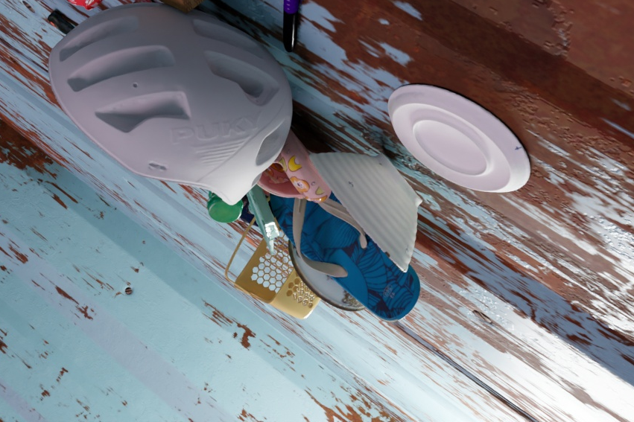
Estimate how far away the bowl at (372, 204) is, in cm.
80.8
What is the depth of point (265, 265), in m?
1.111
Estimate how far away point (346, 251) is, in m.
0.904
